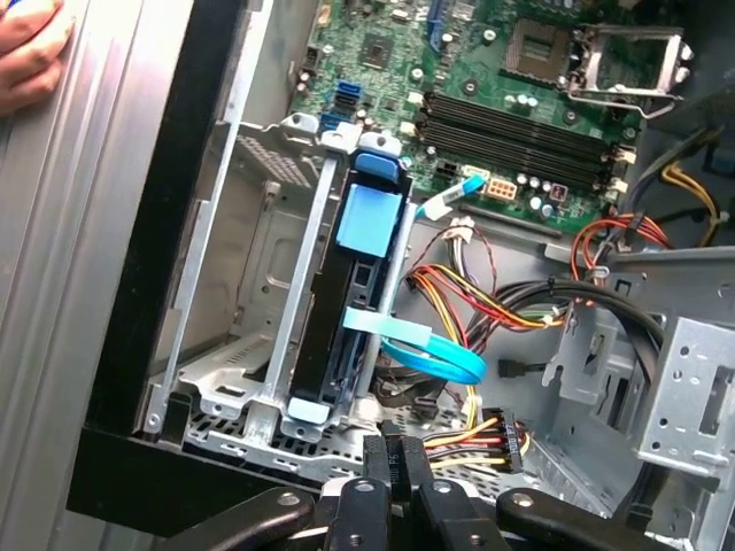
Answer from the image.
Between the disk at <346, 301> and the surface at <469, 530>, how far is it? around 11.9 cm
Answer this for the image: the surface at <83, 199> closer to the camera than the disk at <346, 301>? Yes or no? no
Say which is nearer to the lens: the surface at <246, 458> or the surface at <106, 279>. the surface at <246, 458>
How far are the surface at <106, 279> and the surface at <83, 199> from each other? around 6.6 cm
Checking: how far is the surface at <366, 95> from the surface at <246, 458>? around 25.7 cm
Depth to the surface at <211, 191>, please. around 18.1 cm
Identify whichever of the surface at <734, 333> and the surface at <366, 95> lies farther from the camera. the surface at <366, 95>
